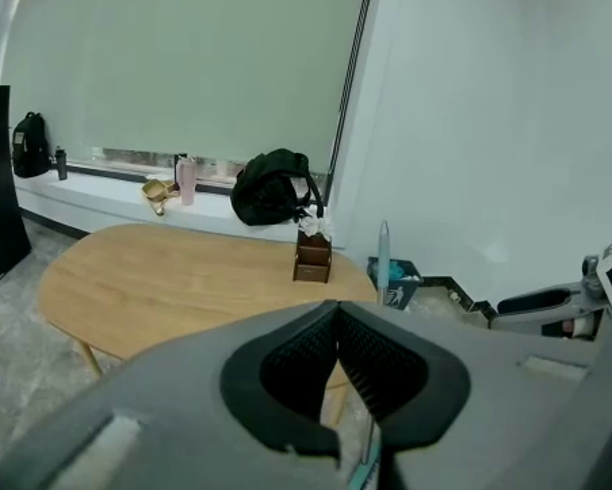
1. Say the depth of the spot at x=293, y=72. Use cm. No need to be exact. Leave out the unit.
81
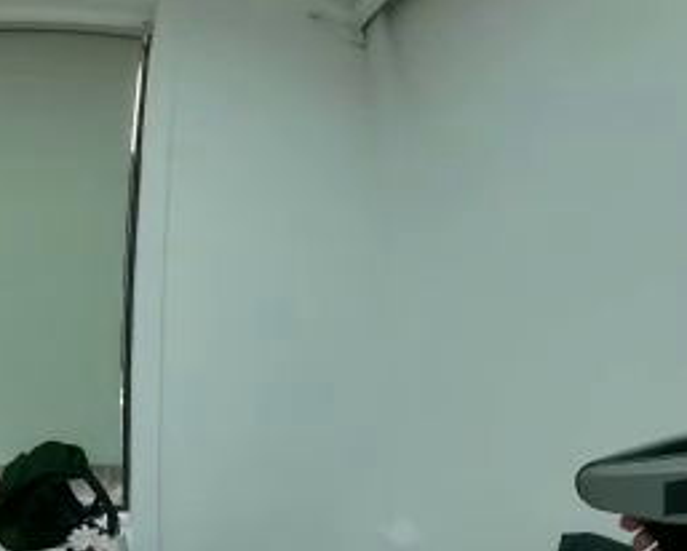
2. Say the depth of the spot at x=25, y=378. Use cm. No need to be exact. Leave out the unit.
113
